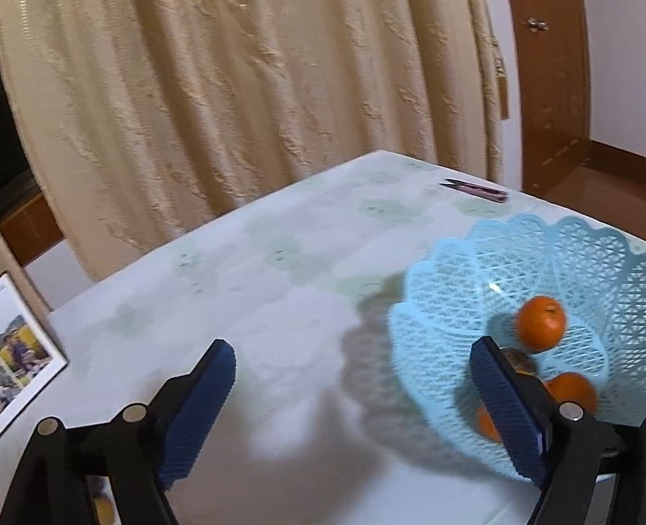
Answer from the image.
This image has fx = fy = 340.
(1) Please report the distance between the lens and the point at (420, 467).
Solution: Roughly 6.8 inches
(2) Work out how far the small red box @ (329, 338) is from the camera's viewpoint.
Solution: Not in frame
(3) Give the pixel coordinates of the table.
Solution: (256, 282)
(4) Measure the straight-line distance from the point at (335, 0) to the point at (145, 113).
Solution: Roughly 18.6 inches
(5) Give me the depth of the pale blue latticed plastic basket @ (628, 271).
Solution: Roughly 7.2 inches
